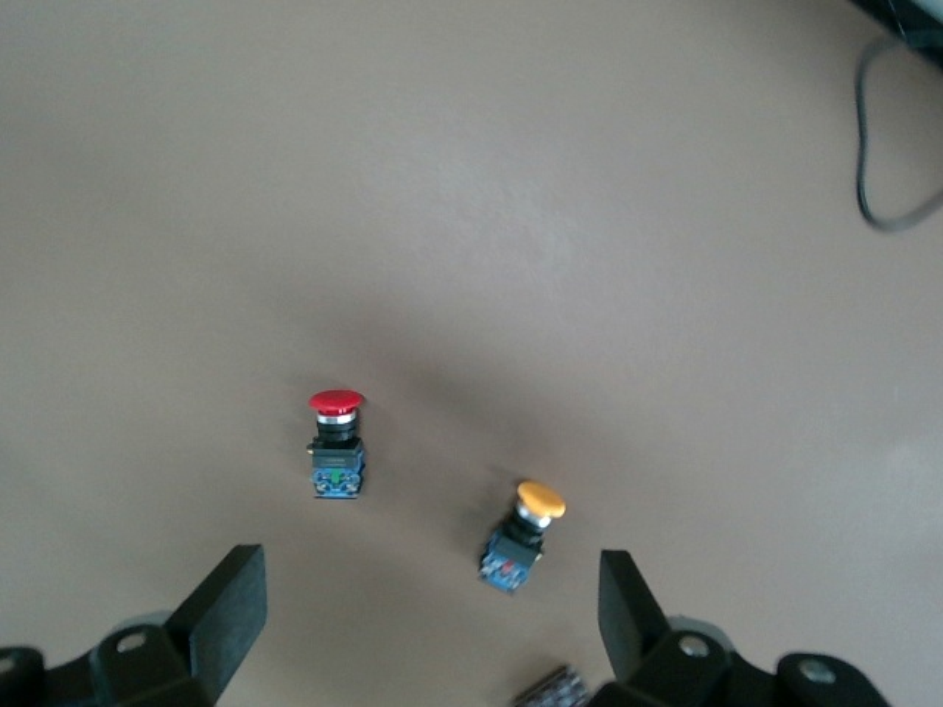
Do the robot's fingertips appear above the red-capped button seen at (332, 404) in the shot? No.
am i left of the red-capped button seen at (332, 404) No.
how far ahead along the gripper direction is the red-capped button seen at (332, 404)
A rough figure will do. Roughly 25 centimeters.
